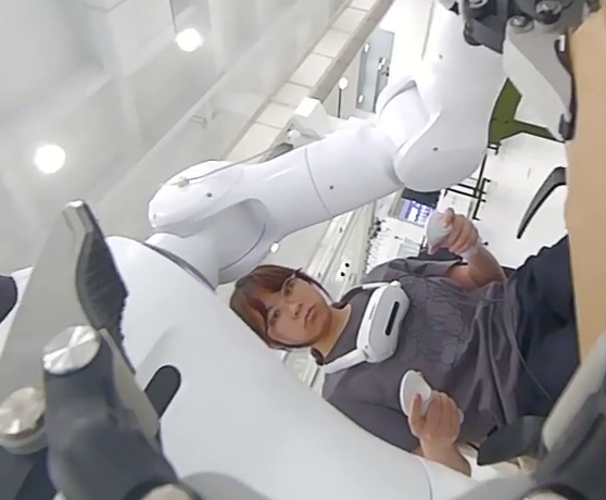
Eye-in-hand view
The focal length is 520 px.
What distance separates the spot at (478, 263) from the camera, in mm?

1018 millimeters

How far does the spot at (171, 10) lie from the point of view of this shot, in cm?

509.5 centimeters

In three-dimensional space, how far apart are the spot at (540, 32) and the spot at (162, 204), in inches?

20.0 inches

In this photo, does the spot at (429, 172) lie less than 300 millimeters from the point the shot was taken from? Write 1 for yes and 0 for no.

0

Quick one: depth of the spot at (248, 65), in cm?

614.3 centimeters

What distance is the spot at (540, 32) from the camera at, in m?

0.177 meters

